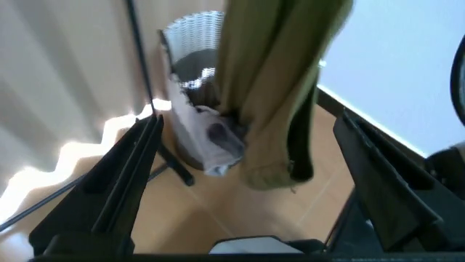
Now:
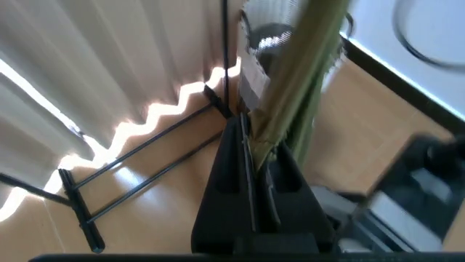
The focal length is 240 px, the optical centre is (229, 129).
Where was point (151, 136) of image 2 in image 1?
[62, 186]
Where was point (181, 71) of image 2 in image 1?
[104, 104]
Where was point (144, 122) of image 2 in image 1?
[52, 169]
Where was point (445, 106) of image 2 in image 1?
[384, 131]
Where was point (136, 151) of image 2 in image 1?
[37, 206]
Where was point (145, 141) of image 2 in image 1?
[53, 193]
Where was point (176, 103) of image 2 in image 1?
[98, 141]
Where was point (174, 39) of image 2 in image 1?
[87, 67]
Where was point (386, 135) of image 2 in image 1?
[335, 164]
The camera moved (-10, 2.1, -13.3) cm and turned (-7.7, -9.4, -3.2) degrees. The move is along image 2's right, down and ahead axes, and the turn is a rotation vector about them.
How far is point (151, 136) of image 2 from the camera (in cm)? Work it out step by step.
In image 1: (62, 186)
Lens distortion: small
Corrected for the turn = (62, 186) rotated by (7.7, 9.4, 3.2) degrees = (116, 142)
Disparity in x = 116 - 151 = -35 px
Pixels from centre = 116 - 229 = -113 px
Depth = (focal length · move right - pixels from centre · move ahead) / disparity = (240 · (-10) - (-113) · (-13.3)) / (-35) = (-2400 - 1502.9) / (-35) = -3902.9 / (-35) = 111.5 cm
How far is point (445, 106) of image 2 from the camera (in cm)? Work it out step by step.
In image 1: (384, 131)
Lens distortion: small
Corrected for the turn = (384, 131) rotated by (7.7, 9.4, 3.2) degrees = (449, 108)
Disparity in x = 449 - 445 = 4 px, too small to triangulate
Estimated depth ≈ 121.4 cm
